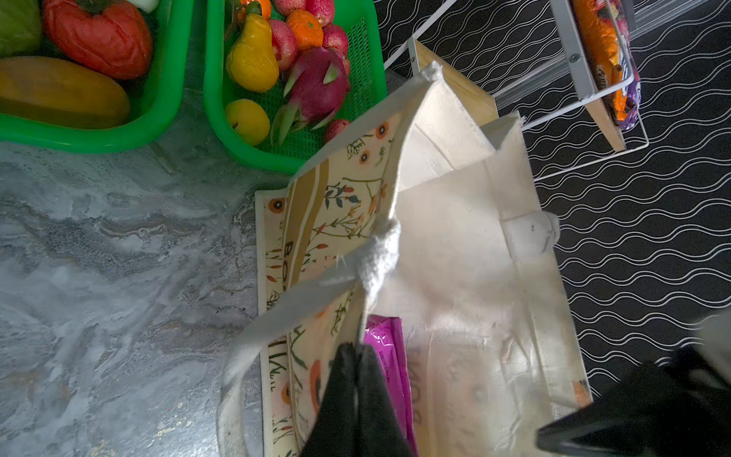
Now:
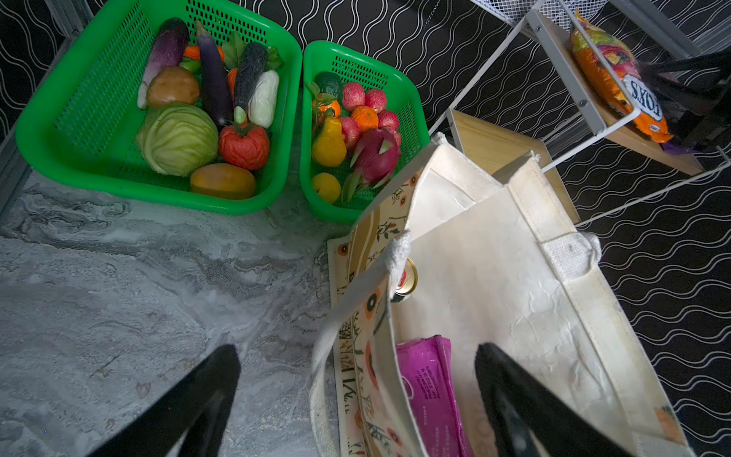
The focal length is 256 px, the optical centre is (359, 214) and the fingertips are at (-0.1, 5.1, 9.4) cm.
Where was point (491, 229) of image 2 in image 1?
[453, 199]
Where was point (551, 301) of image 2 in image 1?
[499, 279]
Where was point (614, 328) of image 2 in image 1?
[554, 309]
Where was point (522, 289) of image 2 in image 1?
[473, 265]
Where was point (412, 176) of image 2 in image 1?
[380, 125]
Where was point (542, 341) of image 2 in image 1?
[483, 317]
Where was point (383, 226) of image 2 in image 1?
[333, 188]
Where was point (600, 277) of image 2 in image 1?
[552, 259]
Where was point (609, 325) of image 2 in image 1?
[550, 307]
